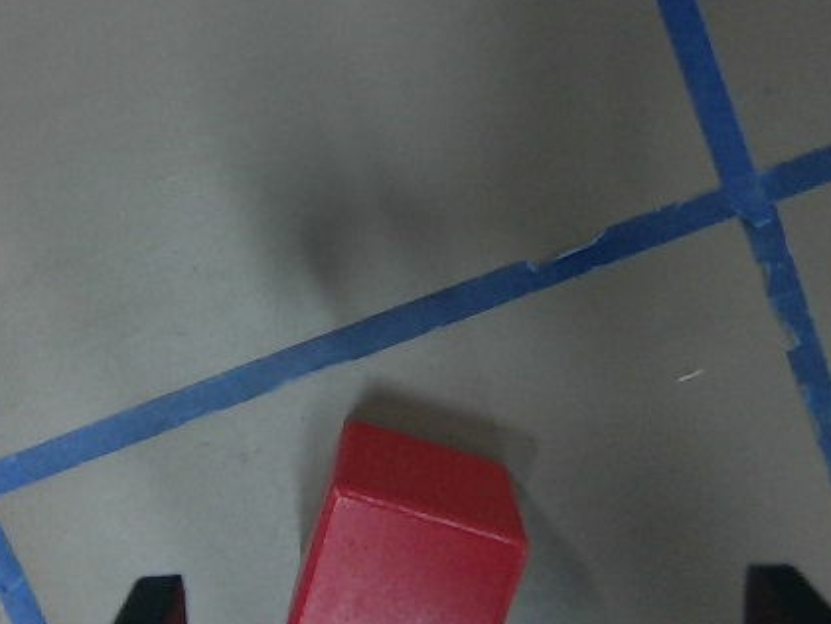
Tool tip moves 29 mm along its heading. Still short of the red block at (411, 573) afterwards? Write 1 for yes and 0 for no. 1
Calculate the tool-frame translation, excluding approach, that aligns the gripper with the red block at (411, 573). left: 7 mm and down: 23 mm
